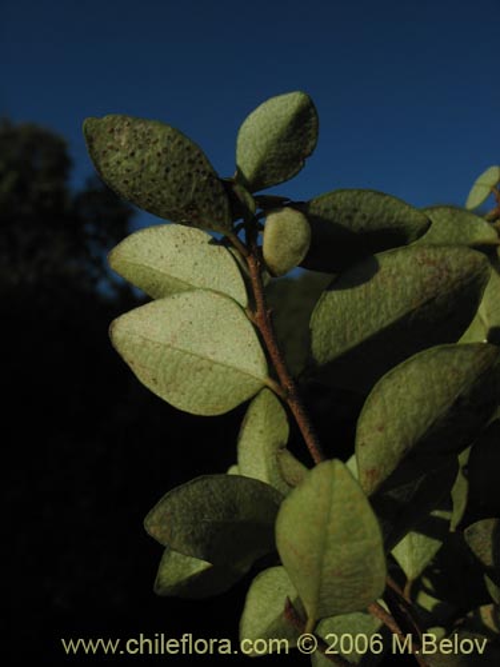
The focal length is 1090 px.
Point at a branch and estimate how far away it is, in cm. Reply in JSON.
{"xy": [276, 356], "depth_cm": 16.1}
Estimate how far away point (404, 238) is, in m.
0.166
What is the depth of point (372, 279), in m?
0.159
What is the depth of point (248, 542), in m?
0.158
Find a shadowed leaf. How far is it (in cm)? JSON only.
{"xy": [331, 543], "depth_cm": 13.7}
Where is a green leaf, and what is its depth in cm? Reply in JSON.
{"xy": [394, 311], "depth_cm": 16.0}
